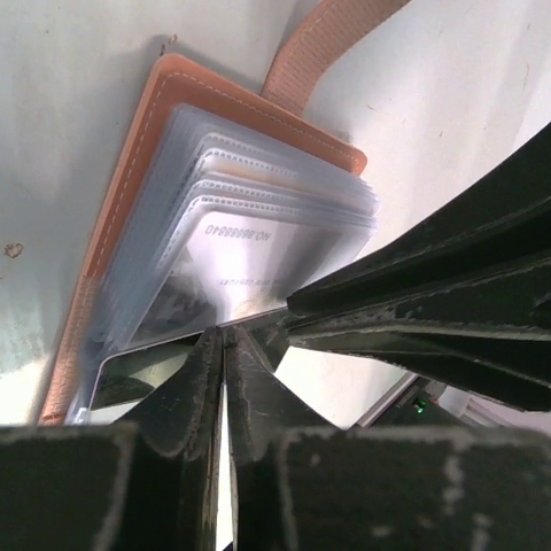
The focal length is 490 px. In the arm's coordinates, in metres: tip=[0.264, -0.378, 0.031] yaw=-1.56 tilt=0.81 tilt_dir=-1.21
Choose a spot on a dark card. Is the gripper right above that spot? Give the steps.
Dark card: pixel (136, 373)
Where the gripper would land: (178, 305)
Error right in the image: about -0.027 m
Error up in the image: about -0.002 m
Image right, in the arm's axes = (cos(yaw), sin(yaw)) = (cos(-1.56), sin(-1.56)) = (0.011, -1.000)
Image up, in the arm's axes = (-sin(yaw), cos(yaw)) = (1.000, 0.011)
Move = error right * image right + error up * image up = -0.027 * (0.011, -1.000) + (-0.002) * (1.000, 0.011) = (-0.002, 0.027) m
Target = tip + move = (0.264, -0.378) + (-0.002, 0.027) = (0.262, -0.351) m
Distance to move = sqrt((-0.002)^2 + 0.027^2) = 0.027 m
Lined up (within 0.02 m)? 0.027 >= 0.02, so no
